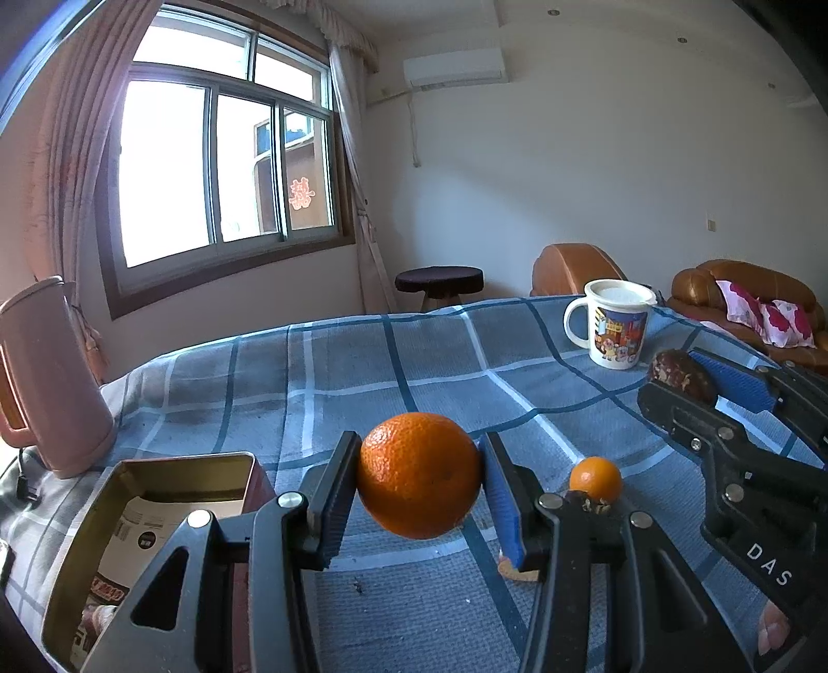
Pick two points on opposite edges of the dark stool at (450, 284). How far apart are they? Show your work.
Real size ≈ 50.9 cm
Endpoints: (408, 292), (483, 279)
Apparent size = √((483 − 408)² + (292 − 279)²) = 76 px
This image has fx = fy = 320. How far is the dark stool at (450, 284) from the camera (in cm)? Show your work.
Distance = focal length × real size / apparent size = 320 × 50.9 / 76 = 214.3 cm
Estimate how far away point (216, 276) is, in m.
1.16
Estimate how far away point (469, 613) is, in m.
0.12
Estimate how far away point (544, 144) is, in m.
1.86
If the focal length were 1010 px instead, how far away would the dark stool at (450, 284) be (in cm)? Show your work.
Distance = focal length × real size / apparent size = 1010 × 50.9 / 76 = 676.4 cm
